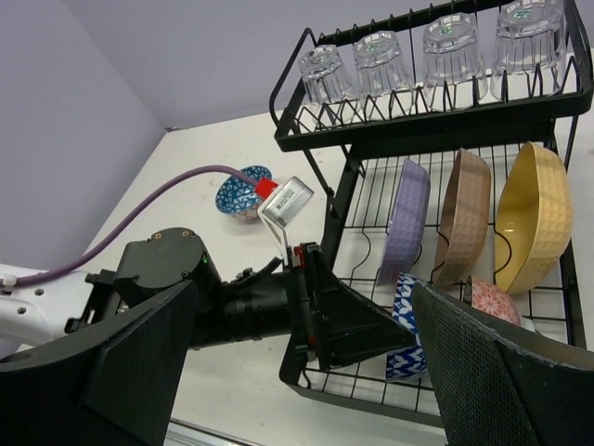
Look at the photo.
Q: I'm curious how long the lavender plate @ (411, 202) is. Use centimetres. Number only.
A: 13.4
Q: The blue patterned bowl @ (406, 364) from the lavender plate @ (411, 202), distance in centimetres? Number only.
A: 15.8
Q: Which object, the blue patterned bowl @ (406, 364) or the lavender plate @ (411, 202), has more distance to the camera?
A: lavender plate
Q: Say the depth of the dish rack @ (366, 174). Use centimetres. Number only.
A: 62.8
